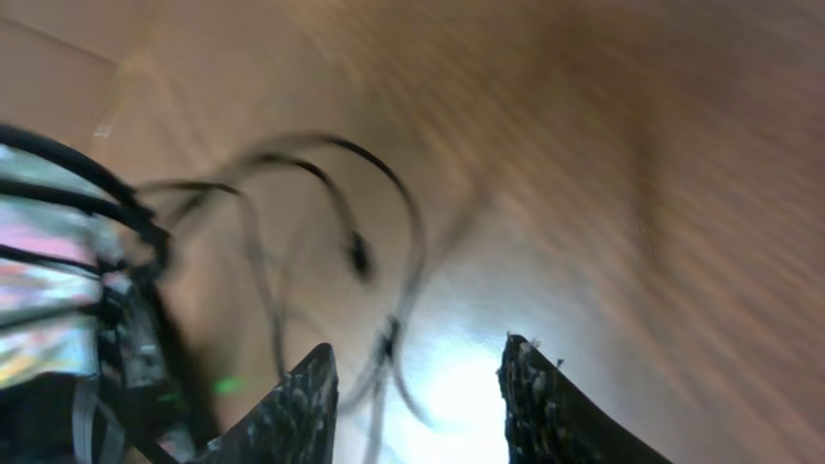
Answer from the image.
the black plug less than 700 mm from the end effector fingertips
Answer in JSON. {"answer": true}
